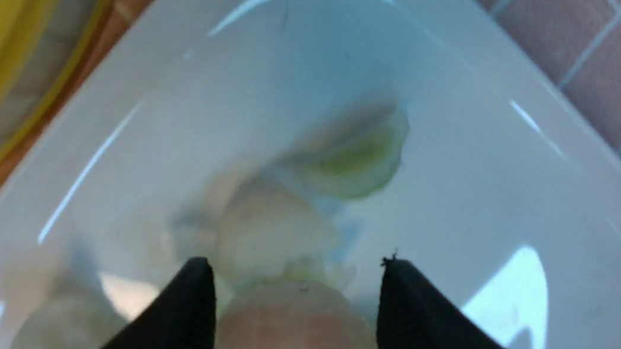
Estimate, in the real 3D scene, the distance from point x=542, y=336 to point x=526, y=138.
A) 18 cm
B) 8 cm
B) 8 cm
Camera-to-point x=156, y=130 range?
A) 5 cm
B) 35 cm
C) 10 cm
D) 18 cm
D) 18 cm
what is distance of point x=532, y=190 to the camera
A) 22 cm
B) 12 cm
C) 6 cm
A) 22 cm
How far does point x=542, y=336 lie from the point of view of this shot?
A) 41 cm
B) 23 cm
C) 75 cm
B) 23 cm
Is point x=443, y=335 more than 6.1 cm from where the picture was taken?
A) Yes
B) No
A) Yes
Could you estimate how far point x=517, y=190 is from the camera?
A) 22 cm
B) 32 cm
A) 22 cm
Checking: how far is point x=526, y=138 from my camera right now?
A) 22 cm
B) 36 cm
A) 22 cm
